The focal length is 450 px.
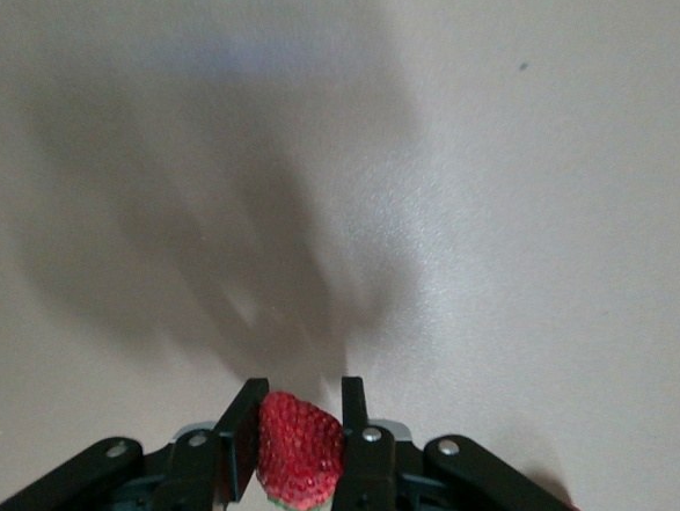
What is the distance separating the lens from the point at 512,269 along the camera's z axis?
0.159 m

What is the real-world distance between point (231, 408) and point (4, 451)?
0.105 meters

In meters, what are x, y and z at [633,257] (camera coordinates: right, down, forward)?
(0.104, 0.001, 0.160)

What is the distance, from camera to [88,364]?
0.526ft

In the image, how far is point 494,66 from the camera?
0.144 m

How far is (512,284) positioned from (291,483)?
99 millimetres

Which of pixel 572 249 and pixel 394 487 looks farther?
pixel 572 249

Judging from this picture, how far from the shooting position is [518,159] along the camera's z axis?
0.495 feet

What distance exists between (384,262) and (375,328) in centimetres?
2.4

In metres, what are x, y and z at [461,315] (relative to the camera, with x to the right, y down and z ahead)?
(0.044, 0.022, 0.162)

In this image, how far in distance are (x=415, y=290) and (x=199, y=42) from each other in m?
0.108

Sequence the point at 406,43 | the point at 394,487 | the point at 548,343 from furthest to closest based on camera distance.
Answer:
the point at 548,343, the point at 406,43, the point at 394,487

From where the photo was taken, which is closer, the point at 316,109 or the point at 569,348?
the point at 316,109

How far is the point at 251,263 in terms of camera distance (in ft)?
0.509

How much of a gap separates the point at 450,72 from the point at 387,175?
0.038 m

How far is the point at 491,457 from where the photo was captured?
3.96 inches

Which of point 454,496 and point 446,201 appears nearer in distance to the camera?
point 454,496

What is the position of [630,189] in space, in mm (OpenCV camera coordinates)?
(100, -23, 155)

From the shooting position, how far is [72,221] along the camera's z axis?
14.9 centimetres

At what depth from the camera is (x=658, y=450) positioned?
17.7cm

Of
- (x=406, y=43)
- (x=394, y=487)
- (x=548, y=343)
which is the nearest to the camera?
(x=394, y=487)

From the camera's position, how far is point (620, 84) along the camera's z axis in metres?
0.147

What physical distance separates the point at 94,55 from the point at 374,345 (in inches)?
5.26
